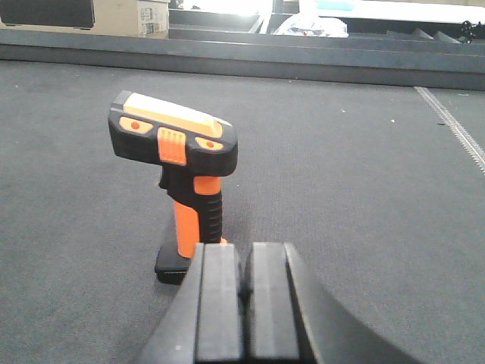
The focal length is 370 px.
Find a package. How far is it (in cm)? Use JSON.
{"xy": [308, 24], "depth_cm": 155.9}
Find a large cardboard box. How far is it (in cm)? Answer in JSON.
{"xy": [129, 18], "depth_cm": 92.4}
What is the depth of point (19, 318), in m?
0.339
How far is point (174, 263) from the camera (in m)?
0.367
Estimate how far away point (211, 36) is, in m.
1.132
